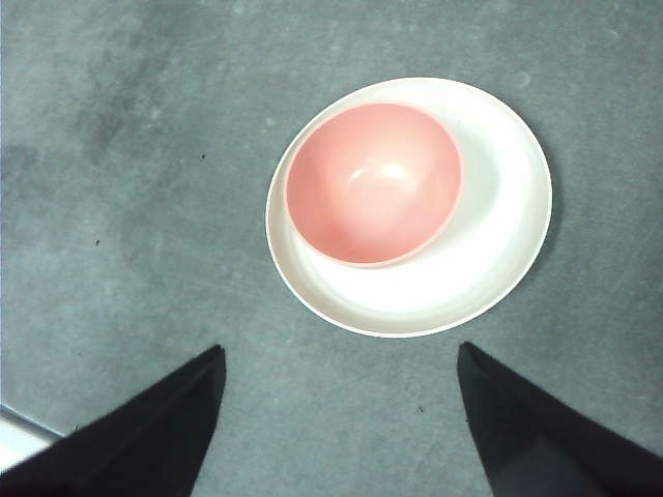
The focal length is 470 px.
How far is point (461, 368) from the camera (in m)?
0.118
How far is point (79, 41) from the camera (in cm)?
53.0
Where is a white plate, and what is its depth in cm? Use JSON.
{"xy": [427, 294], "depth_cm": 32.2}
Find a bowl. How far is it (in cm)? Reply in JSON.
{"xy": [374, 176], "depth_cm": 36.7}
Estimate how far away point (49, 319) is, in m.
0.404
